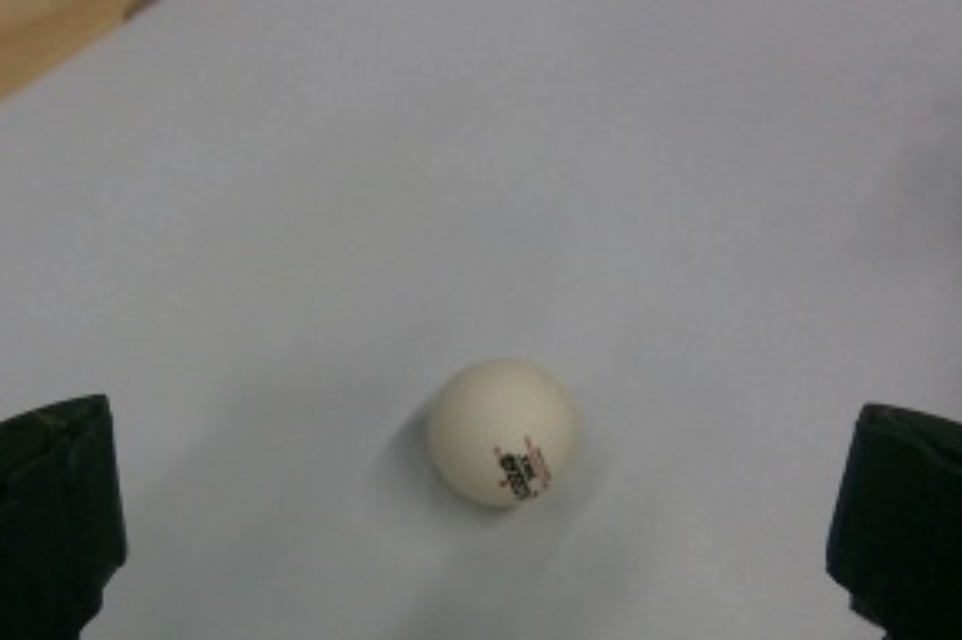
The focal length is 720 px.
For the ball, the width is 39 millimetres.
